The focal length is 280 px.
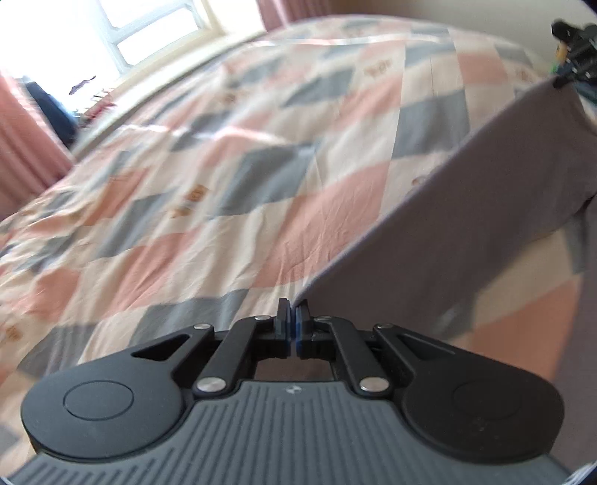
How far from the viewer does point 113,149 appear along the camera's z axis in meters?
0.647

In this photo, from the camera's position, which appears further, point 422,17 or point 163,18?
point 163,18

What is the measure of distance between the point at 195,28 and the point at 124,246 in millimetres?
2342

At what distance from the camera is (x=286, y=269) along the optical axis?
0.993ft

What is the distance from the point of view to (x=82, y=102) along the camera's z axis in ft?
4.467

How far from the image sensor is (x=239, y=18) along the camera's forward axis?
62.30 inches

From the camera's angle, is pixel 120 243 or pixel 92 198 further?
pixel 92 198

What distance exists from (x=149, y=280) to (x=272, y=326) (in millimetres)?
295

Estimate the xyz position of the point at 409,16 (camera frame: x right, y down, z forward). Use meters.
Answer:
(0.798, -1.522, 1.346)

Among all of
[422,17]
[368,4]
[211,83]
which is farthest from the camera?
[368,4]

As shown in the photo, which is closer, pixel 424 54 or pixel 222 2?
pixel 424 54

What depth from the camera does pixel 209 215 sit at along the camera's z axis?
1.245 feet

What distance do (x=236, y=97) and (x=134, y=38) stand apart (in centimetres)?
192.6

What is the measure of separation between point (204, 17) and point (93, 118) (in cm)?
125.5

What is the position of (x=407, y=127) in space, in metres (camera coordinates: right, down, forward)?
(0.166, -0.159, 0.364)

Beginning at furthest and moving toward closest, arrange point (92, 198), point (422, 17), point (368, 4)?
point (368, 4), point (422, 17), point (92, 198)

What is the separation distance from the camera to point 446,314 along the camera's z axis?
195 mm

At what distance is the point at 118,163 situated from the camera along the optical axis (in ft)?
1.853

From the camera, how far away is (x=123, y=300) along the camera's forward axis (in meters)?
0.324

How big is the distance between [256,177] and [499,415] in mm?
396

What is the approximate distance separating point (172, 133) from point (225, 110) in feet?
0.449

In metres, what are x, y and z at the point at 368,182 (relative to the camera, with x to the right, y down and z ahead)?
(0.090, -0.065, 0.326)

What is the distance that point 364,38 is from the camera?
653 mm
